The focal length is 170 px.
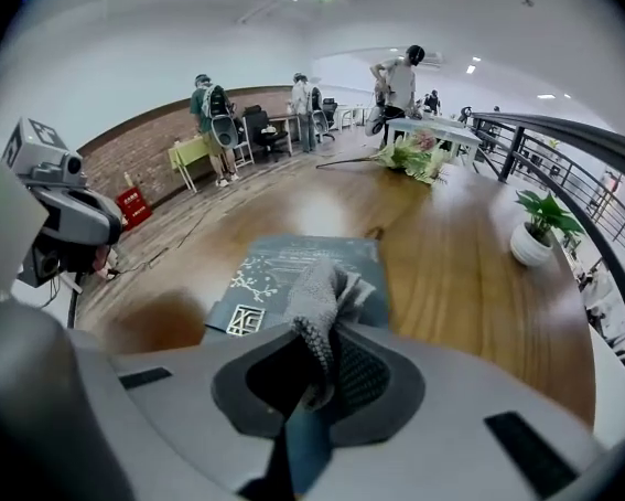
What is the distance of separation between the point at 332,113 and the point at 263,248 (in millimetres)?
4813

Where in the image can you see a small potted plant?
[537,230]

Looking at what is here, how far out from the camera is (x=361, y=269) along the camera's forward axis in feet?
0.477

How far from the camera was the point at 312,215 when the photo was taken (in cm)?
23.5

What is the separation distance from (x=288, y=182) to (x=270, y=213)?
11.8 centimetres

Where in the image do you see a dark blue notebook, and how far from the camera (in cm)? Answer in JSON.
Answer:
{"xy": [278, 268], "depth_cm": 15.5}

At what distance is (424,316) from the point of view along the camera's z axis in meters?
0.120

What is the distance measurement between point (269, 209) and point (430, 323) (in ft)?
0.842

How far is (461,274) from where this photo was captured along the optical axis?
5.47 inches

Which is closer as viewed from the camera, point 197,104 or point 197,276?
point 197,276

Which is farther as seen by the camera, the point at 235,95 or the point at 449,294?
the point at 235,95

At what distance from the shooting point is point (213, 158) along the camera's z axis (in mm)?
2135

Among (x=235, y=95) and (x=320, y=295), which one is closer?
(x=320, y=295)

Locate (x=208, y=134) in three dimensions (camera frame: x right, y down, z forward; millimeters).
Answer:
(-1543, -1676, 1931)

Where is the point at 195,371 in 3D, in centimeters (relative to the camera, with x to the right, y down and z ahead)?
(-4.0, 4.2, 4.5)

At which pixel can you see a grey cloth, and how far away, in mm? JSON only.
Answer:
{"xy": [323, 297], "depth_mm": 106}

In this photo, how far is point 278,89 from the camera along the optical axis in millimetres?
2724

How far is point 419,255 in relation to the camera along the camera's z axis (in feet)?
0.537

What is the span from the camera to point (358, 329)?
8.5 centimetres

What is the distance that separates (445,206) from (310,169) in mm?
301
